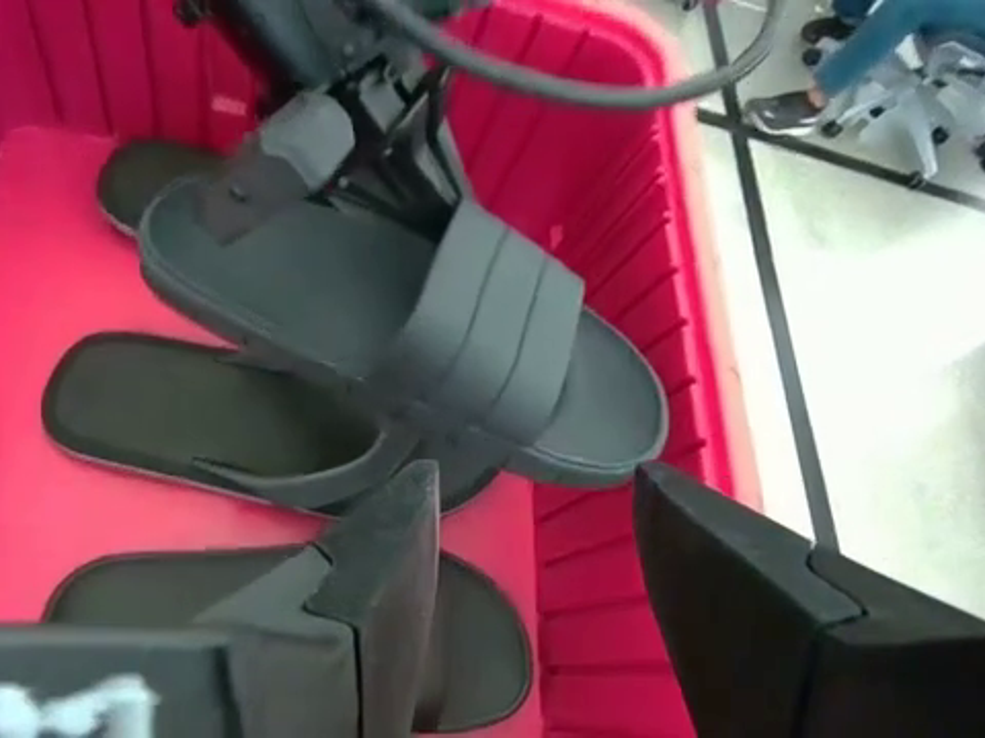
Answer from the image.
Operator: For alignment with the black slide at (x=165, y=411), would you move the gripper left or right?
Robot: left
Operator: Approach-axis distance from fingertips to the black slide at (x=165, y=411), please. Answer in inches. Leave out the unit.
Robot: 10.8
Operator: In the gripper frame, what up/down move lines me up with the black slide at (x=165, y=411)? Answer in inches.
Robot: 4.2 down
